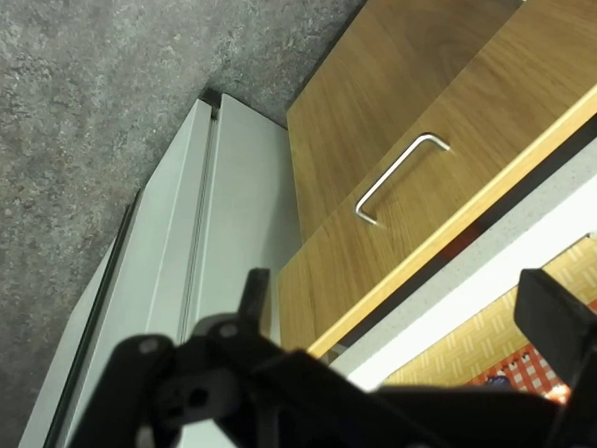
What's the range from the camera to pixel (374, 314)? Approximately 45.1 centimeters
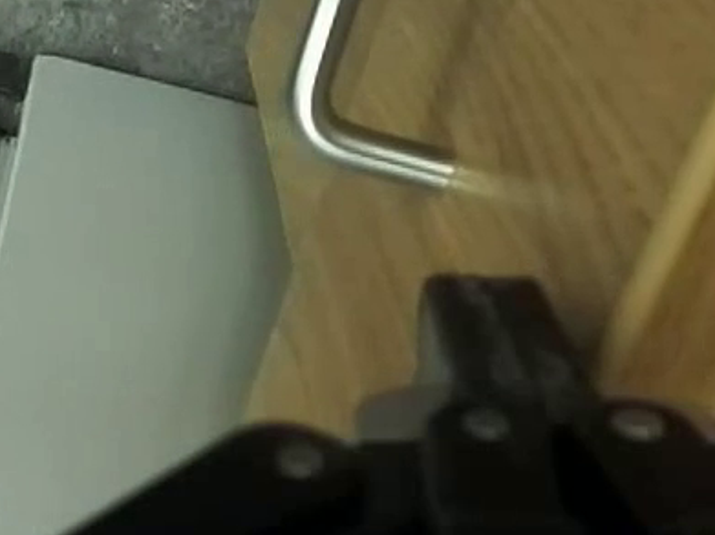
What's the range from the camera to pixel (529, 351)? Approximately 14.8 centimeters
